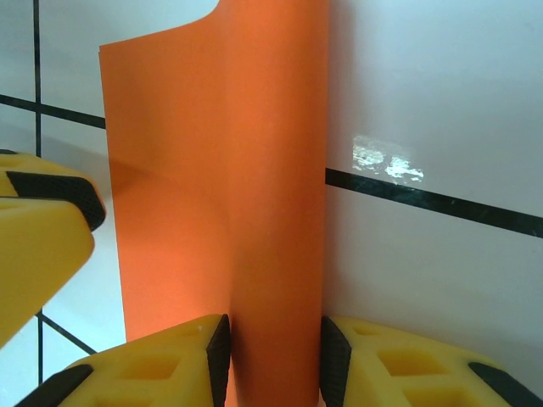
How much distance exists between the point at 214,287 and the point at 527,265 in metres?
0.081

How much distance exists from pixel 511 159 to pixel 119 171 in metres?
0.116

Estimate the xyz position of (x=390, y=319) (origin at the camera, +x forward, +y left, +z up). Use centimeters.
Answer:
(8.2, -2.9, -2.8)

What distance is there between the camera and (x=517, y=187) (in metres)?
0.066

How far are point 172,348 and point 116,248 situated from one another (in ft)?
0.232

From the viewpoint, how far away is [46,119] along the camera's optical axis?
138 millimetres

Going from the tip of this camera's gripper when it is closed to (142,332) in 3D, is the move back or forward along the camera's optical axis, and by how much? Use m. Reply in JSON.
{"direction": "forward", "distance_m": 0.034}

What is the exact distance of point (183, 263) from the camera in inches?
4.35

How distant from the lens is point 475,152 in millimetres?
68

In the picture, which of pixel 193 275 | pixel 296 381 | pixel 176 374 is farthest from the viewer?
pixel 193 275

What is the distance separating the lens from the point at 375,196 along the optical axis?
0.260 feet

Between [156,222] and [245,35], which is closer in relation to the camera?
[245,35]

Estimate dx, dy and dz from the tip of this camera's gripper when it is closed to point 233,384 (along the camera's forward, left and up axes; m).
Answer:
(0.004, 0.013, -0.017)

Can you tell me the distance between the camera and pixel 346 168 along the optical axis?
82mm

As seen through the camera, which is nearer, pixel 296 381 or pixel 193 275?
pixel 296 381

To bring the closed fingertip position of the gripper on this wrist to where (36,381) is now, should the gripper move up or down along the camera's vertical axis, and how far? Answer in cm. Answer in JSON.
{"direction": "down", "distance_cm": 5.9}

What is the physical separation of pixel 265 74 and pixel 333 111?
0.020m

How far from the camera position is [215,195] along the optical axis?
3.95 inches

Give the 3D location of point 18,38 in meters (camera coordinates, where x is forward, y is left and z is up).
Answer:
(0.138, 0.105, 0.070)

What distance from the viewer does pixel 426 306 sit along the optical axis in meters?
0.077

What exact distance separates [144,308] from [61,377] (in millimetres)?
65

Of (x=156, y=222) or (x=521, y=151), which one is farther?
(x=156, y=222)

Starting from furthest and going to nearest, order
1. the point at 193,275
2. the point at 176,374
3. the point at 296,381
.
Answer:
1. the point at 193,275
2. the point at 296,381
3. the point at 176,374

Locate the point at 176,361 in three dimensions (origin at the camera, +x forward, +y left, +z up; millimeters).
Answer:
(68, 20, -32)

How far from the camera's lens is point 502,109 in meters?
0.065

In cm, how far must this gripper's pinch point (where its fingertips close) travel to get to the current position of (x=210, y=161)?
5.2

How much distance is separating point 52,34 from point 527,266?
0.168 m
